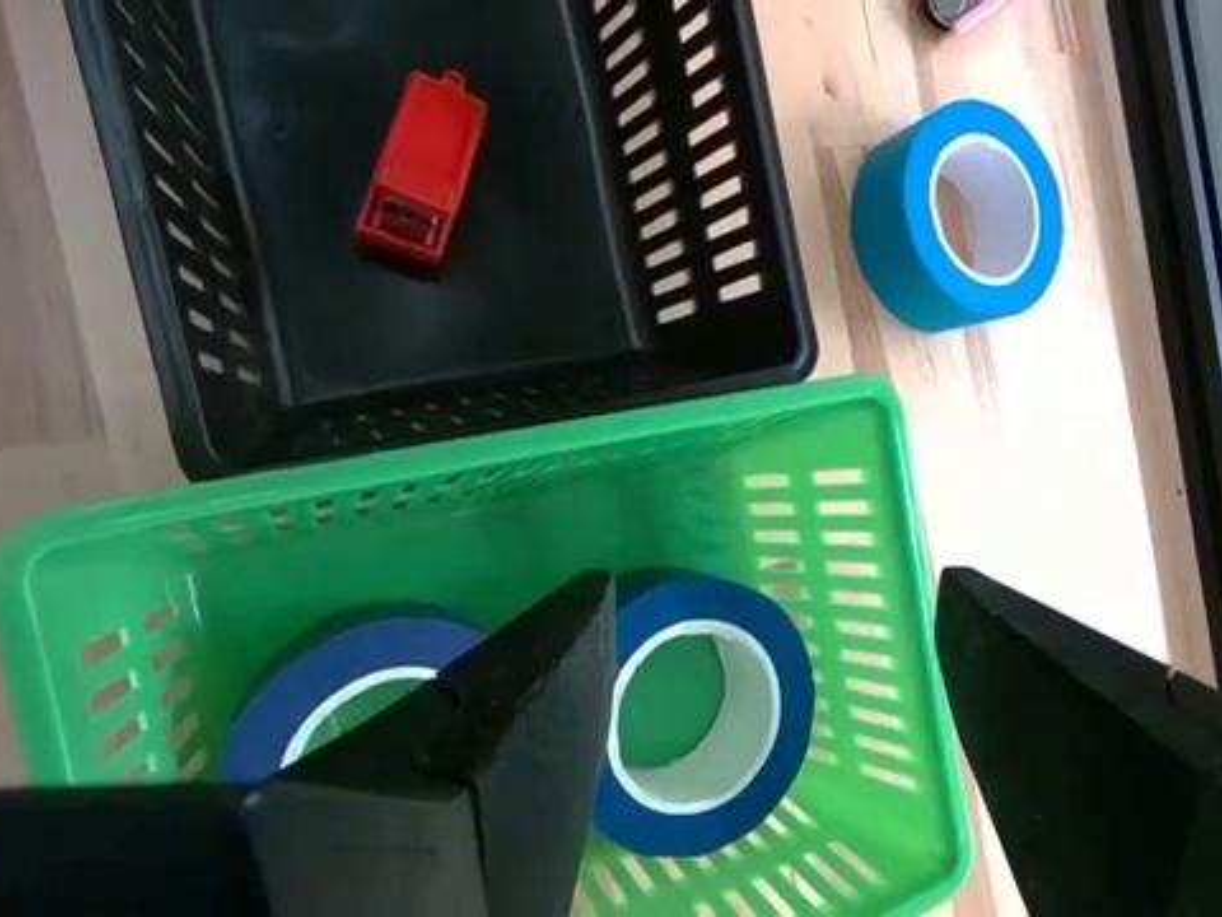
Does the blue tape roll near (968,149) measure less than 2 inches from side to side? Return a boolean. false
